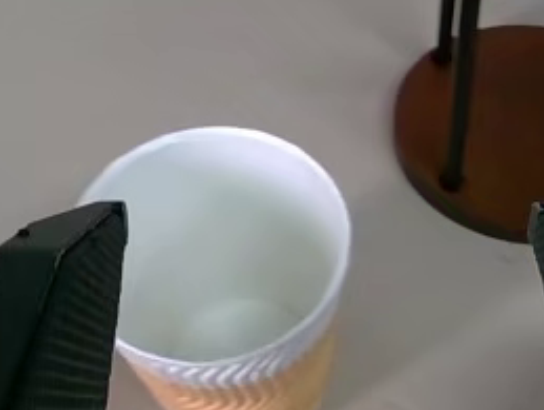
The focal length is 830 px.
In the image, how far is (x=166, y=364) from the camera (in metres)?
0.191

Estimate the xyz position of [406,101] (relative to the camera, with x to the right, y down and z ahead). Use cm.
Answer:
(5.3, -4.1, 32.7)

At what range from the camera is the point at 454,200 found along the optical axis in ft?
0.982

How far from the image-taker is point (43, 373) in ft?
0.227

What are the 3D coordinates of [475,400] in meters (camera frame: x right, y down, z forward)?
(0.065, 0.062, 0.270)

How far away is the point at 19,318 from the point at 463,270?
24.3 centimetres

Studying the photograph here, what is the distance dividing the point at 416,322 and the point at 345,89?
0.357 feet

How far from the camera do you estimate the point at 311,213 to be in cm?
23.0

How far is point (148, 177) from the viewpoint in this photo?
232 millimetres

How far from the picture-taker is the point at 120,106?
354 mm

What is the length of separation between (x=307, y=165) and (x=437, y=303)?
0.095 metres

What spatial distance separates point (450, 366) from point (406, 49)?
14.4cm

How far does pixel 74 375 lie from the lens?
0.258 ft

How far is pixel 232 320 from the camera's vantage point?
11.08 inches

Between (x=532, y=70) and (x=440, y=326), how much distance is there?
117mm

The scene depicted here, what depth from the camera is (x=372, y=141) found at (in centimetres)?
33.1

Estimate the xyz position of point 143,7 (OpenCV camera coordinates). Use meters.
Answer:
(-0.061, -0.094, 0.389)

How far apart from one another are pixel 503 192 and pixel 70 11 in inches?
8.68
